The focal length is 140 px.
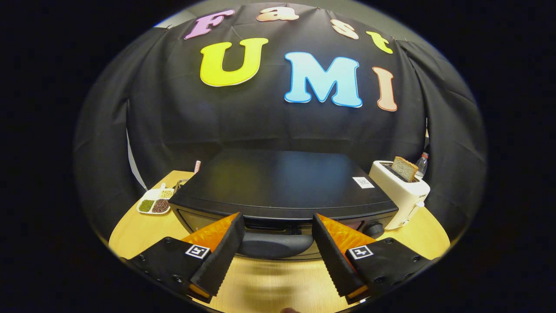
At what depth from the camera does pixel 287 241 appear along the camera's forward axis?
0.354 ft

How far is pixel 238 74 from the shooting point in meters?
0.45

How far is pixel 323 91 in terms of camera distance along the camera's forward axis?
49.4 cm

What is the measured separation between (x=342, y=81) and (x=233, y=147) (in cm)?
57.8

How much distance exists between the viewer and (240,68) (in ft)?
1.43

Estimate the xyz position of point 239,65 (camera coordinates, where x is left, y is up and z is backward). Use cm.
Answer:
(17.4, 44.6, -43.1)

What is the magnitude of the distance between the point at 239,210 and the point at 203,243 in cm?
6.7

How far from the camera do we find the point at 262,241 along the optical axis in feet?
0.35

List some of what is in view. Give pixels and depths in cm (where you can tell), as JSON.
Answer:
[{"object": "black toaster oven", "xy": [278, 182], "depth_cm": 19.5}, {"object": "white pop-up toaster", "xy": [404, 193]}, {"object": "wooden table", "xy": [143, 231]}, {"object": "clear bottle", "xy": [422, 164]}]

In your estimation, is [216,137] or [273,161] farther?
[216,137]

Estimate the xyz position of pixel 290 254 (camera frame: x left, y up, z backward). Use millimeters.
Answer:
(-8, -105, -104)

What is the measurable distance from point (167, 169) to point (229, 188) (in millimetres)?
634

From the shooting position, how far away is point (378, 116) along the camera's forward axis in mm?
540

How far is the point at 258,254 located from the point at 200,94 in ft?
2.07

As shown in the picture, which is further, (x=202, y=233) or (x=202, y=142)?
(x=202, y=142)

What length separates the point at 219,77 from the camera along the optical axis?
43.9cm

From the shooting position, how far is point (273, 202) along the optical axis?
6.02 inches

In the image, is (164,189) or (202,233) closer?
(202,233)
